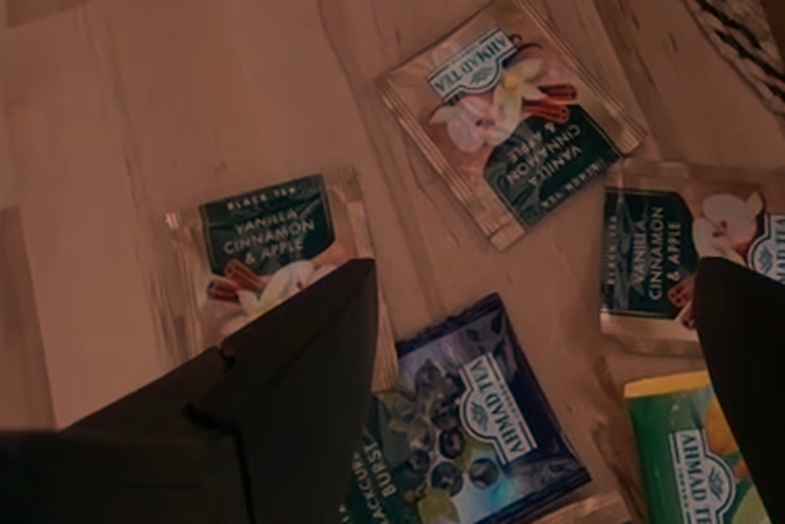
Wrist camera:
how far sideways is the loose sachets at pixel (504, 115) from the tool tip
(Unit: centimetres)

0.4cm to the left or so.

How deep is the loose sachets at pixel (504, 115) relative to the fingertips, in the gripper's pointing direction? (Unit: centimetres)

That'd be 13.4cm.

